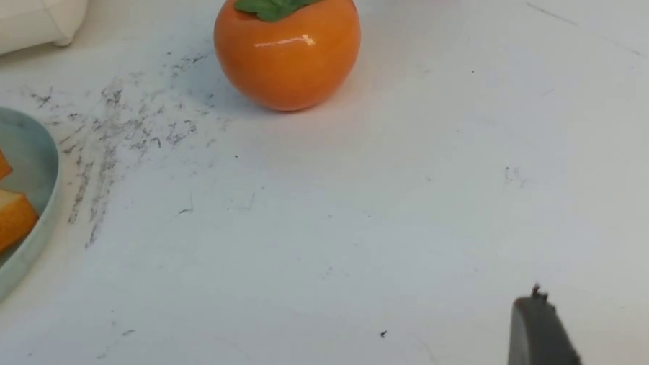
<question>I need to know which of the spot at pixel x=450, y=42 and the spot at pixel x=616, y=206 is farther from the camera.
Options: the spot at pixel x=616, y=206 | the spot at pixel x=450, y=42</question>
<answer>the spot at pixel x=450, y=42</answer>
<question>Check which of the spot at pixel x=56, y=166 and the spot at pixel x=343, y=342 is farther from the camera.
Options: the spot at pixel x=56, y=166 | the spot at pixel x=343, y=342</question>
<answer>the spot at pixel x=56, y=166</answer>
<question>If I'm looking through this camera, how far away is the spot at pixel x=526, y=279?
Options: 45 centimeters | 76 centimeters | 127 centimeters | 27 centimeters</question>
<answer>27 centimeters</answer>
